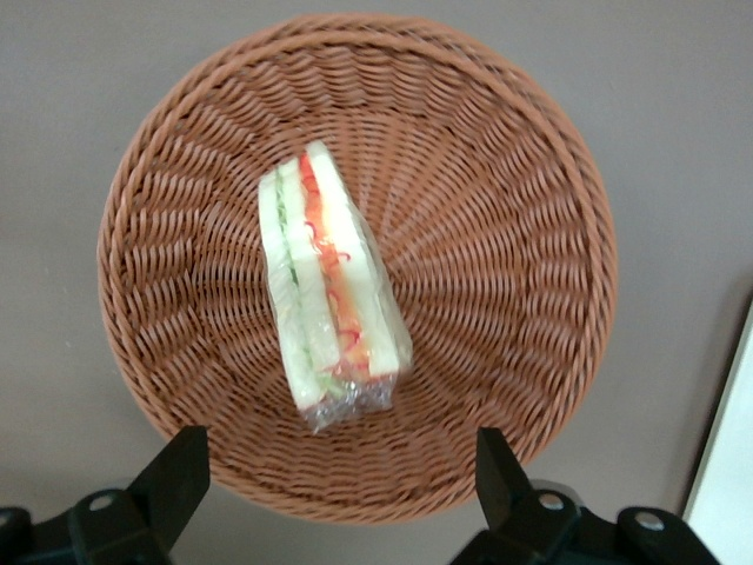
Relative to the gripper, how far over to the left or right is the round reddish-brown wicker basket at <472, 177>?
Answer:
right by 7.0 centimeters
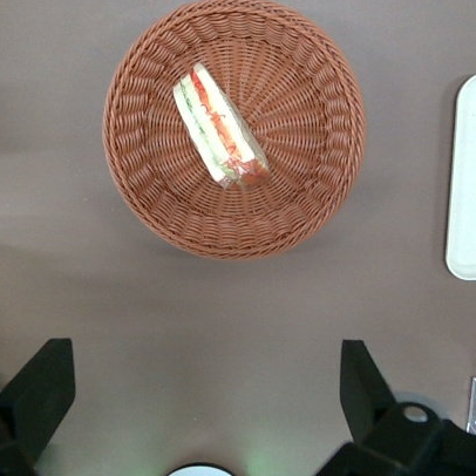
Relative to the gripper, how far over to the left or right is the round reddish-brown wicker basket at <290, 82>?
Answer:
right by 6.7 centimeters
